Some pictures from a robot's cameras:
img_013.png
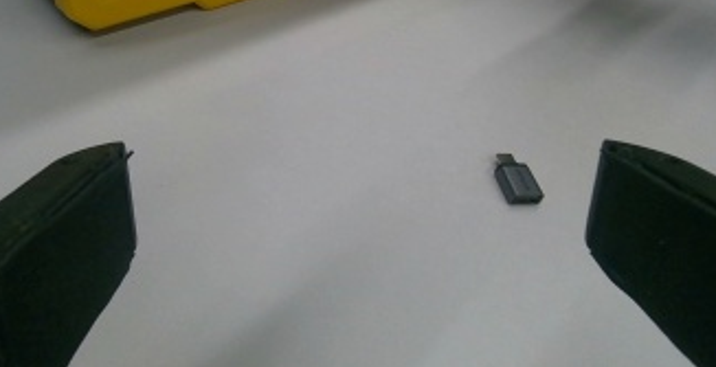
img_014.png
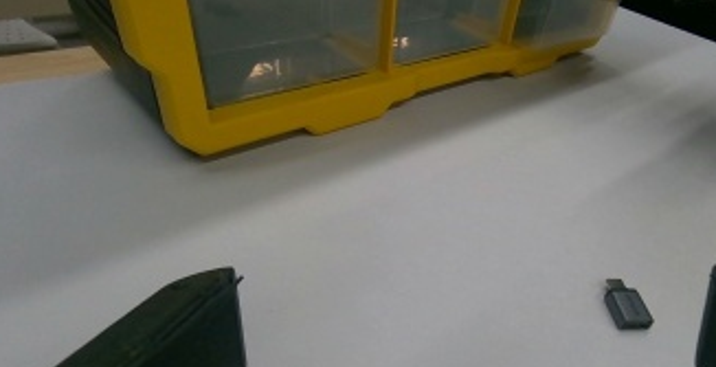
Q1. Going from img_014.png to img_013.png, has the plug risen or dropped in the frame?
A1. risen

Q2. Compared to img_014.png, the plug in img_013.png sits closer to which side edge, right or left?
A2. left

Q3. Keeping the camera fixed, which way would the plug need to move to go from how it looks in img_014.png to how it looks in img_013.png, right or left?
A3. left

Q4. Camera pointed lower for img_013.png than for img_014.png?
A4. yes

